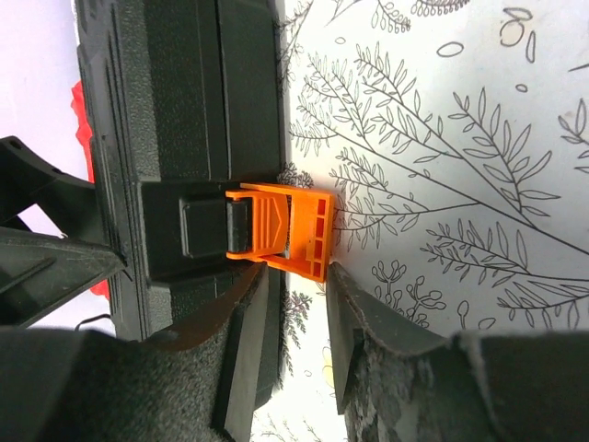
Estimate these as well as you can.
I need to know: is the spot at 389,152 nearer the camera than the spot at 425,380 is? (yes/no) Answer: No.
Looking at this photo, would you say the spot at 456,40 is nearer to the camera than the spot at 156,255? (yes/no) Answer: Yes.
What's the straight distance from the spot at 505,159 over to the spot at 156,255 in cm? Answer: 12.9
